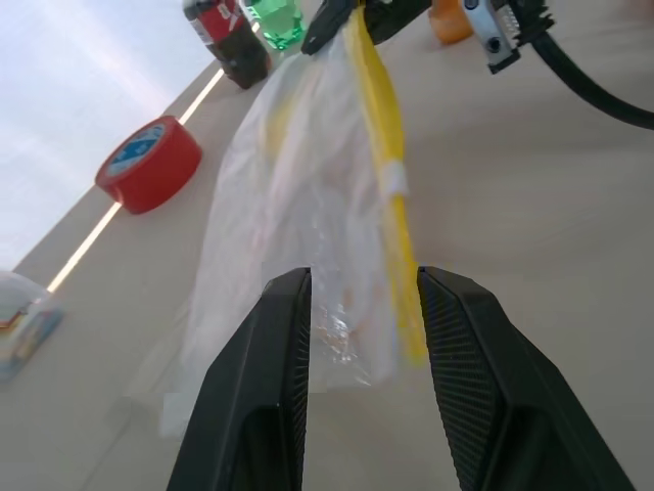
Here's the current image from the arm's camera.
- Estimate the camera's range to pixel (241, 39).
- 49 cm.
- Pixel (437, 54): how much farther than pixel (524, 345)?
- 27 cm.
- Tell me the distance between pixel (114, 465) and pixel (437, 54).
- 37 cm.
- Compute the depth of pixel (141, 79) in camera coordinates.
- 78 cm.
